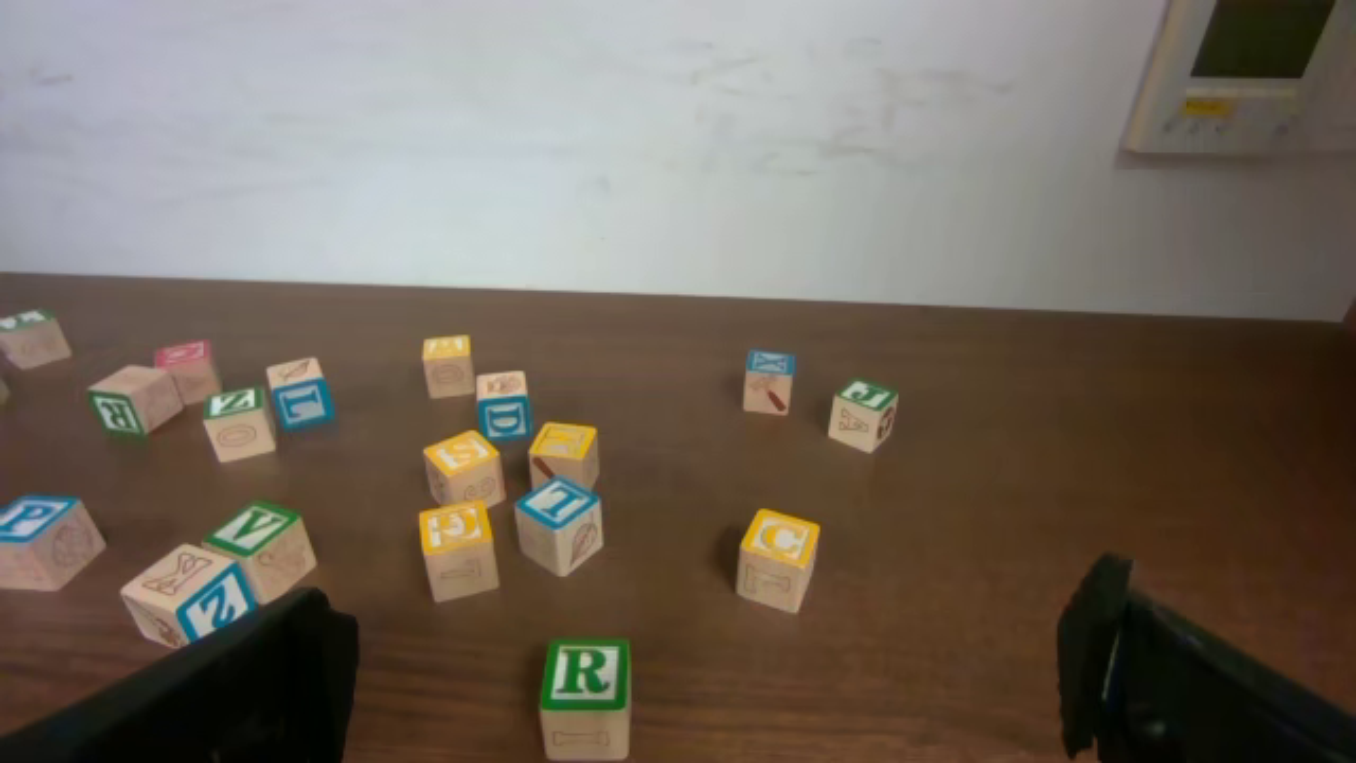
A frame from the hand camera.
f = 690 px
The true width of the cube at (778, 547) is 3.3 cm.
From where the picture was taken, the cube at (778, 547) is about 30.5 cm away.
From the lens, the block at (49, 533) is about 30.9 cm away.
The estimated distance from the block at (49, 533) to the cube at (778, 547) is 33.0 cm.
